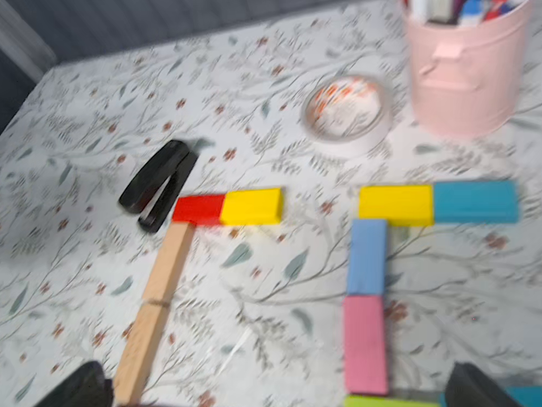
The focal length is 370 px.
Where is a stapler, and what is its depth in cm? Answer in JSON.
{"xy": [160, 184], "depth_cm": 40.3}
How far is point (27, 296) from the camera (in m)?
0.416
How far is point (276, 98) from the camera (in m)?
0.472
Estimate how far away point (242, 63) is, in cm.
54.2
